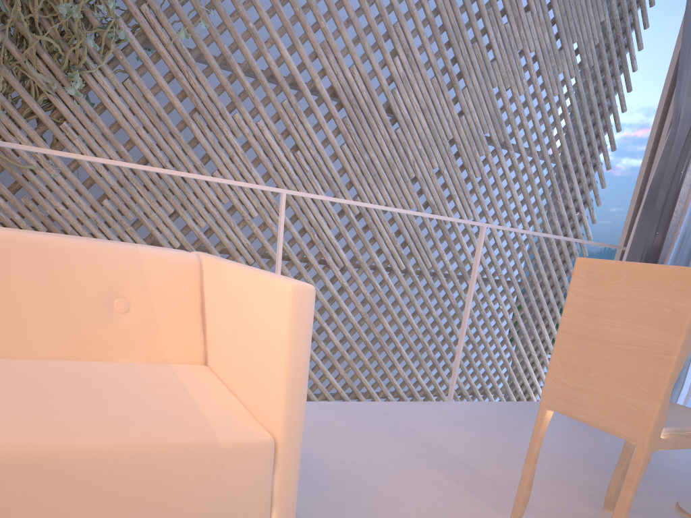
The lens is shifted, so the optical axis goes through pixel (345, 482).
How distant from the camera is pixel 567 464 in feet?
4.05

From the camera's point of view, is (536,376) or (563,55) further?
(536,376)

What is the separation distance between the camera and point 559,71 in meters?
3.29

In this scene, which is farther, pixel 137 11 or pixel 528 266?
pixel 528 266

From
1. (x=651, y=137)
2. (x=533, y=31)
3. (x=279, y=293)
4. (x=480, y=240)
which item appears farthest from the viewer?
(x=533, y=31)

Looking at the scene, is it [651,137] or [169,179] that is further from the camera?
[169,179]

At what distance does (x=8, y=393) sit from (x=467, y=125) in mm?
3398

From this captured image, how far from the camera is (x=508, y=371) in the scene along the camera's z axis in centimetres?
407

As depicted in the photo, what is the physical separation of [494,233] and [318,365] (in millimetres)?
1439

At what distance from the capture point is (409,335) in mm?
3485

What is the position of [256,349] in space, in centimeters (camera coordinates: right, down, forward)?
(-10, -14, 59)

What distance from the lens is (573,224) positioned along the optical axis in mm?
3851

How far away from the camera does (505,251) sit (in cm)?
368

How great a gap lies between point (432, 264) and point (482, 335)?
2.19ft

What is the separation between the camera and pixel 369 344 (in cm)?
335

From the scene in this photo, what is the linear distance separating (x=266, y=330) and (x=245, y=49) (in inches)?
102

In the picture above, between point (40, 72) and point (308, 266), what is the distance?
1.38 m

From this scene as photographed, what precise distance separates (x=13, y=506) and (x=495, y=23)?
3.68 m

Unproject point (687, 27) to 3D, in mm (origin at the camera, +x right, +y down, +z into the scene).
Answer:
(850, -1131, 1381)

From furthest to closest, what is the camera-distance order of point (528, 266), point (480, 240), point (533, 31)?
point (528, 266) → point (533, 31) → point (480, 240)

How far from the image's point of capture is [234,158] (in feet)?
8.45

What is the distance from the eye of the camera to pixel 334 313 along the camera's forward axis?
3.15 metres

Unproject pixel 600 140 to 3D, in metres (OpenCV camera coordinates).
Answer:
(1.69, -2.26, 3.68)
